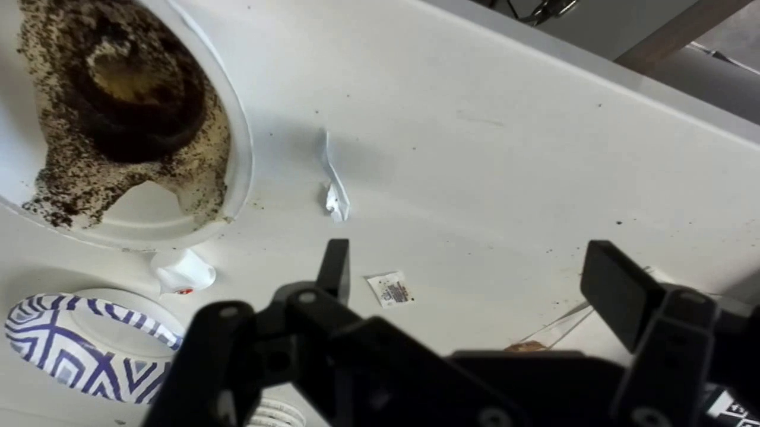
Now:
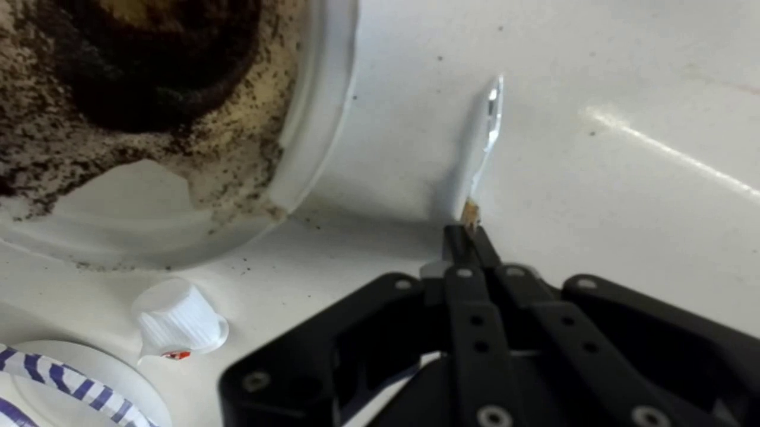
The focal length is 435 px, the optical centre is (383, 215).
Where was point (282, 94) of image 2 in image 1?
[224, 141]
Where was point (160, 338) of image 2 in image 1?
[172, 282]
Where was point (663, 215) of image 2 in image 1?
[466, 190]
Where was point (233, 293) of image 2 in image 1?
[215, 250]
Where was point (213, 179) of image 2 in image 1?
[191, 195]
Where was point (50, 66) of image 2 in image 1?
[78, 128]
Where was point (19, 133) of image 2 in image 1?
[70, 175]
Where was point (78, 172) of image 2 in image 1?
[110, 194]
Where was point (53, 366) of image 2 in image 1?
[106, 305]
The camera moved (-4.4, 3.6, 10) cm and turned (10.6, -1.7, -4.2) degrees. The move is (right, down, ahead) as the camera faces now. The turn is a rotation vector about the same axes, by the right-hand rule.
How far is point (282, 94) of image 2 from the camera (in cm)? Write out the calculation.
In image 1: (224, 141)
Lens distortion: small
Without the rotation = (224, 141) rotated by (-10.6, 1.7, 4.2) degrees = (244, 212)
Disparity in y = 212 - 94 = 118 px
Pixels from centre = 212 - 215 = -3 px
Depth = (focal length · move down - pixels from centre · move ahead) / disparity = (435 · 3.6 - (-3) · 10) / 118 = (1566 - (-30)) / 118 = 1596 / 118 = 13.5 cm
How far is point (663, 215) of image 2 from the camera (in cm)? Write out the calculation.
In image 1: (466, 190)
Lens distortion: small
Without the rotation = (466, 190) rotated by (-10.6, 1.7, 4.2) degrees = (479, 278)
Disparity in x = 479 - 663 = -184 px
Pixels from centre = 479 - 383 = 96 px
Depth = (focal length · move right - pixels from centre · move ahead) / disparity = (435 · (-4.4) - 96 · 10) / (-184) = (-1914 - 960) / (-184) = -2874 / (-184) = 15.6 cm
